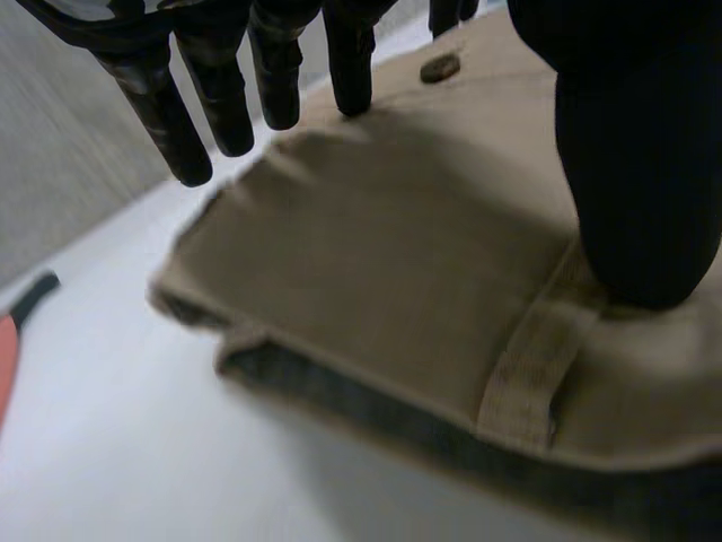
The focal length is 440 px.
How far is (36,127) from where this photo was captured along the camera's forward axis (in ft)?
1.655

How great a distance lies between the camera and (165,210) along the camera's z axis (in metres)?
0.468

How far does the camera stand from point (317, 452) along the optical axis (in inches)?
5.79

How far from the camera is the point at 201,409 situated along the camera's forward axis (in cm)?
18.6

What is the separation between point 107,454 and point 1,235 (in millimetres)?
463

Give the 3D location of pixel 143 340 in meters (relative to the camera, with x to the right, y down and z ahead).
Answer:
(-0.126, 0.038, 0.254)

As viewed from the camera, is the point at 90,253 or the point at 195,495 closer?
the point at 195,495

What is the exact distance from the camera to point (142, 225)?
46.5cm

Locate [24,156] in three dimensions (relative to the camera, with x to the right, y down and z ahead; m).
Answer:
(-0.389, -0.136, 0.505)

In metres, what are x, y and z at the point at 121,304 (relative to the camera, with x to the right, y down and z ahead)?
(-0.170, 0.021, 0.311)

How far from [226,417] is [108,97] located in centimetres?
52.1

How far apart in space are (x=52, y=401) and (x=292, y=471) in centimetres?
17.8

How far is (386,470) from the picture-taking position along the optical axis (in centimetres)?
13.3

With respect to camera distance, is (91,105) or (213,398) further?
(91,105)

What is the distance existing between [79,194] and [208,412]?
48.9 cm

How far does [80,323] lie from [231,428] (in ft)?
0.695

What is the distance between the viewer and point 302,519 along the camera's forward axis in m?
0.130

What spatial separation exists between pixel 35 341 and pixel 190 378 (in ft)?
0.663

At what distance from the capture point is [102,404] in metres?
0.220

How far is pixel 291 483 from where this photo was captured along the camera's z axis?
0.464 ft

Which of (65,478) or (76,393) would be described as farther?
(76,393)

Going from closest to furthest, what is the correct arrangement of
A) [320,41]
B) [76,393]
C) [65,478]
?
[65,478], [76,393], [320,41]

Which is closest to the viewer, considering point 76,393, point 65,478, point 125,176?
point 65,478
